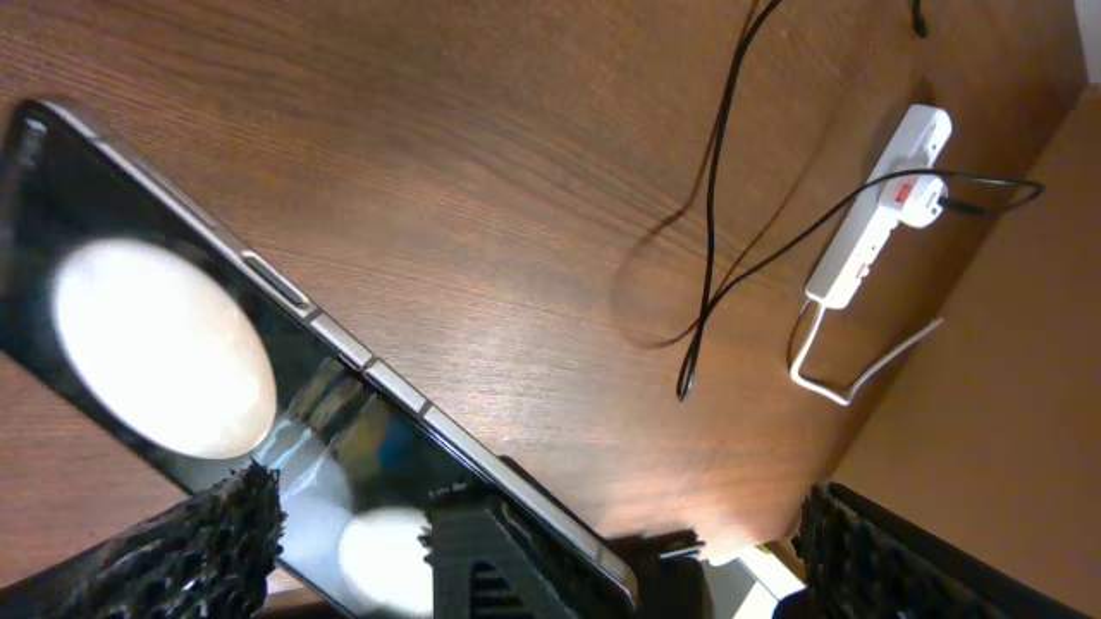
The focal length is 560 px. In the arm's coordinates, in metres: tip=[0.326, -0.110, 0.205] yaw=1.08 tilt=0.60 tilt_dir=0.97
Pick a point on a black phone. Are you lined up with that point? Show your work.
Black phone: pixel (140, 291)
Going straight down, the gripper lands at: (277, 185)
Error right in the image ≈ -0.050 m
Error up in the image ≈ 0.022 m (as if seen from straight overhead; perspective puts the point's pixel below the landing spot)
Image right, in the arm's axes = (cos(yaw), sin(yaw)) = (cos(1.08), sin(1.08)) = (0.471, 0.882)
Image up, in the arm's axes = (-sin(yaw), cos(yaw)) = (-0.882, 0.471)
Move = error right × image right + error up × image up = -0.050 × (0.471, 0.882) + 0.022 × (-0.882, 0.471) = (-0.043, -0.034) m
New position = tip + move = (0.326, -0.110) + (-0.043, -0.034) = (0.283, -0.144) m
Length of the move = √((-0.043)² + (-0.034)²) = 0.055 m
Lined up (within 0.02 m)? 0.055 ≥ 0.02, so no
